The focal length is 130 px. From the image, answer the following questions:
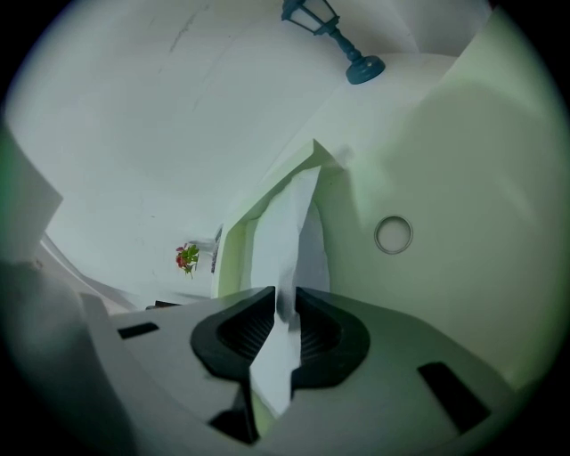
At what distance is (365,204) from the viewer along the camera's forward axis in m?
0.109

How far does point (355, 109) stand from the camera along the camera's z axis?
14.3cm

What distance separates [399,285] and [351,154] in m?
0.137

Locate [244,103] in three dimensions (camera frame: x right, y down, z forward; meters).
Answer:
(-0.077, -0.227, 0.197)

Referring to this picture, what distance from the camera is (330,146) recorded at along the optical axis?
16.4 centimetres

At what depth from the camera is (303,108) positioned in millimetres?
218

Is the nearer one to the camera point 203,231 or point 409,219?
point 409,219

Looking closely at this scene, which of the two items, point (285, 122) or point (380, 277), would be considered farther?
point (285, 122)

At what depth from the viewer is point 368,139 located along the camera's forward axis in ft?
0.396

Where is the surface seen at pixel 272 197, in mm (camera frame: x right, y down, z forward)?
(-15, -31, 150)

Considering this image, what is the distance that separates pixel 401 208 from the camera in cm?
8.4

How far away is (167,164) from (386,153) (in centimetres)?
40.4

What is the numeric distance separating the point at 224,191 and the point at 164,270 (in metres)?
0.681

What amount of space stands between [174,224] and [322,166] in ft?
1.601

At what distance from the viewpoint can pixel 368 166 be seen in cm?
11.4

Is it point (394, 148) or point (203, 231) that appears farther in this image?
point (203, 231)

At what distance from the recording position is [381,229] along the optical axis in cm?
9.3
